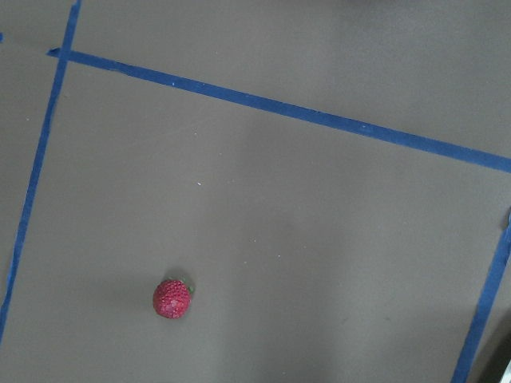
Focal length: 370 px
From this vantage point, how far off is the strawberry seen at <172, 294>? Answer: The strawberry seen at <172, 294> lies at roughly 29.7 centimetres from the camera.
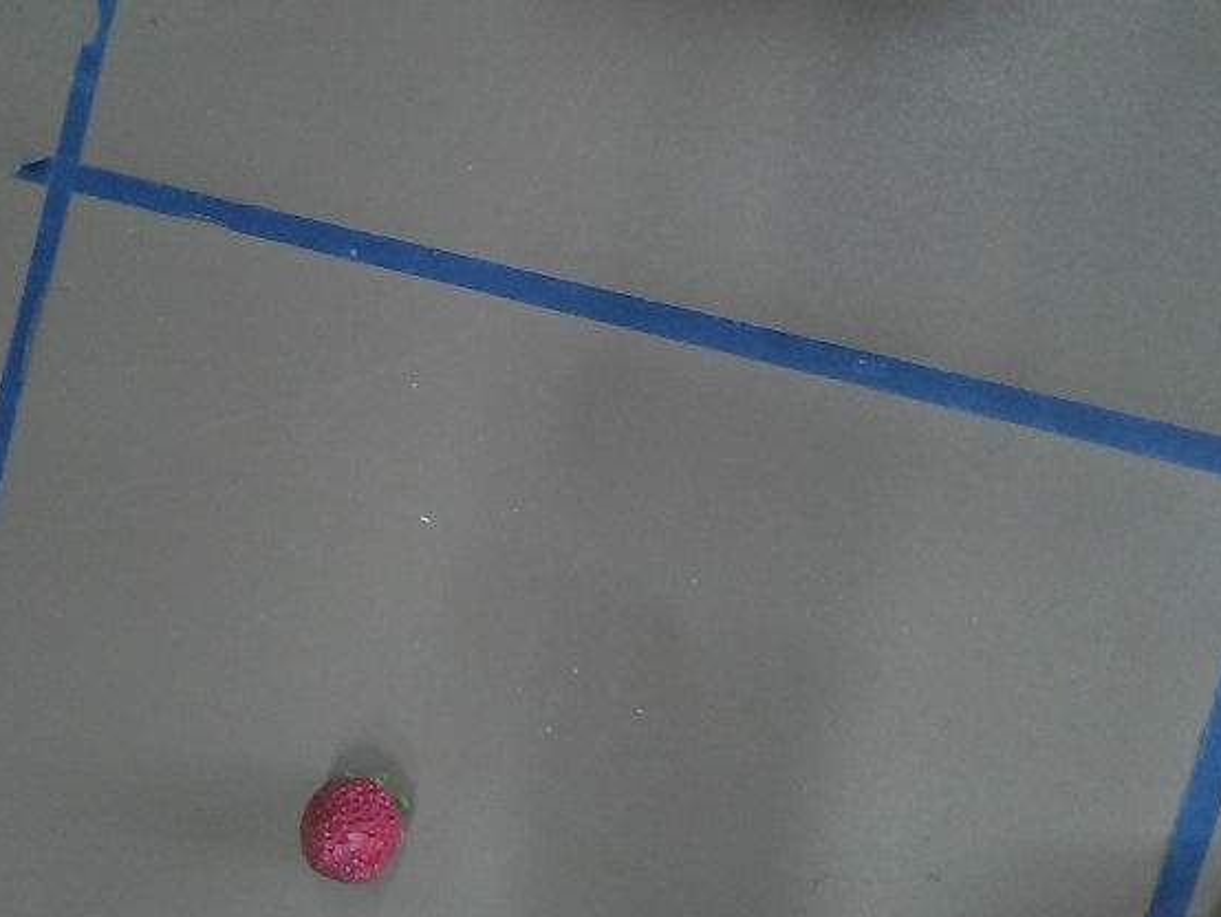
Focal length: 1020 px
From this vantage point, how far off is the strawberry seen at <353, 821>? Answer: The strawberry seen at <353, 821> lies at roughly 30.3 centimetres from the camera.
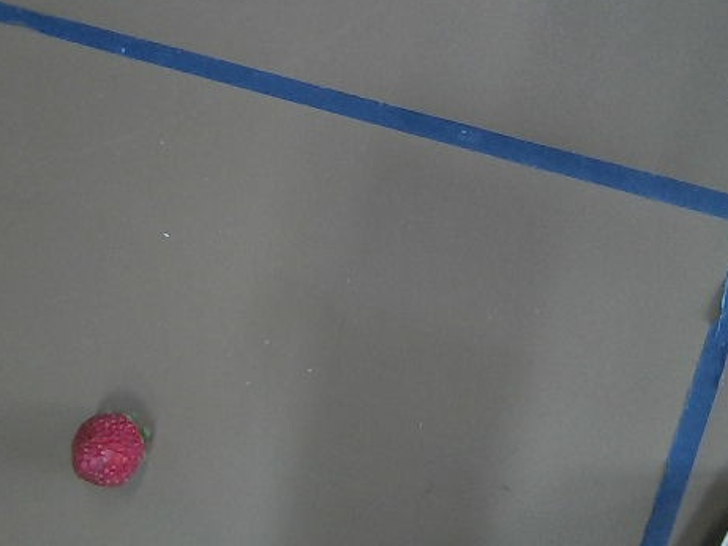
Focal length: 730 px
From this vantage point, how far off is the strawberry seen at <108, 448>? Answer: The strawberry seen at <108, 448> lies at roughly 31.1 centimetres from the camera.
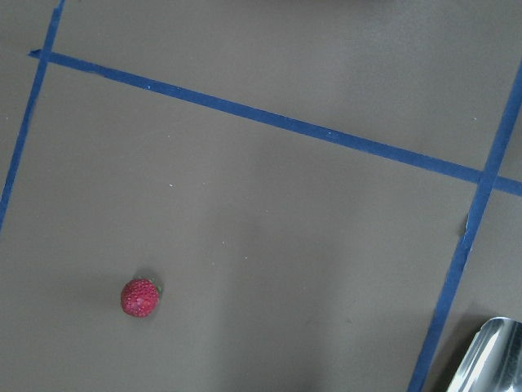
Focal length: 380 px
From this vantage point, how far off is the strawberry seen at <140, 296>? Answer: The strawberry seen at <140, 296> lies at roughly 30.7 centimetres from the camera.
